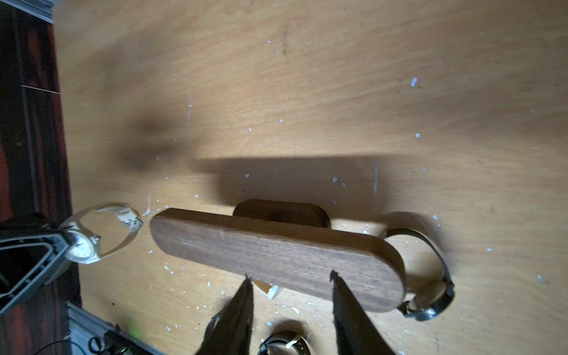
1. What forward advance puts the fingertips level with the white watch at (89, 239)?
Approx. 90 millimetres.
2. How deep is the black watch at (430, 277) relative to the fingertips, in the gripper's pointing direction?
Around 65 millimetres forward.
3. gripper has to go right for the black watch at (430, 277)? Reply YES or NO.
YES
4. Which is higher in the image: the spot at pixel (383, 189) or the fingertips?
In the image, the spot at pixel (383, 189) appears higher than the fingertips.
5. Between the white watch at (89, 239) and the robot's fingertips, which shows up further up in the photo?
In the photo, the white watch at (89, 239) appears further up.
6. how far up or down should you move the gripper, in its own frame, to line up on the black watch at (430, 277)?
The up/down offset of the black watch at (430, 277) from the tool axis, in the tool frame, is 73 millimetres down.
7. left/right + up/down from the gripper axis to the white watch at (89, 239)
Move 203 millimetres to the left and 57 millimetres down.
